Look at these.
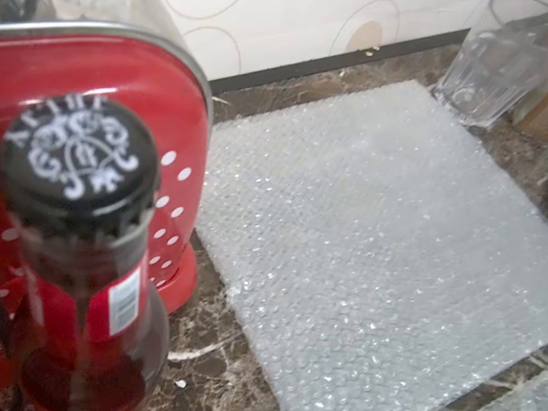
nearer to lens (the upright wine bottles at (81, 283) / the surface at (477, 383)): the upright wine bottles at (81, 283)
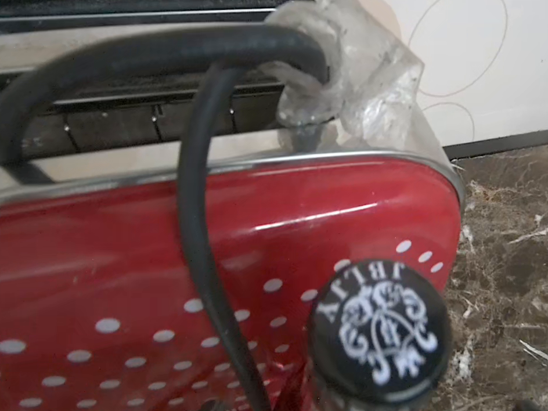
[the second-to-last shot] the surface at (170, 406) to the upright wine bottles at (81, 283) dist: 197 millimeters
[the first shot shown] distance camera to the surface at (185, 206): 185 millimeters
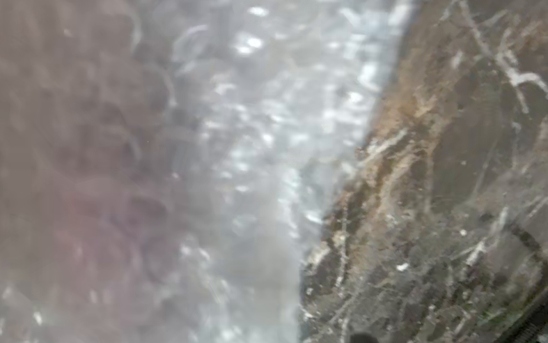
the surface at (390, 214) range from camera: 265 millimeters
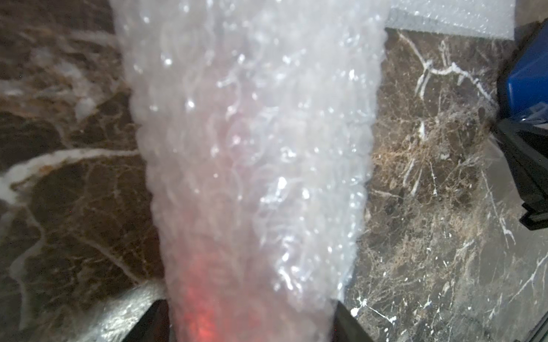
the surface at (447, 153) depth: 254 millimeters
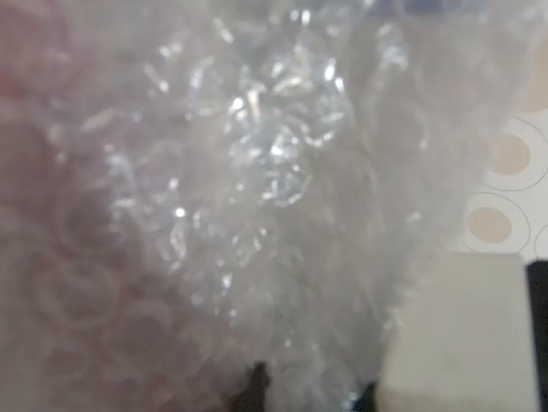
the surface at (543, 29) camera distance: 476 millimeters
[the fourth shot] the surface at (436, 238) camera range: 257 millimeters
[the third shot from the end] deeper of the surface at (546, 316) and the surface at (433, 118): the surface at (546, 316)
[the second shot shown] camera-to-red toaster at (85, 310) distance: 125 millimeters
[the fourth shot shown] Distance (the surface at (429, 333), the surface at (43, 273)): 325 millimeters
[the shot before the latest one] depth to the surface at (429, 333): 268 millimeters
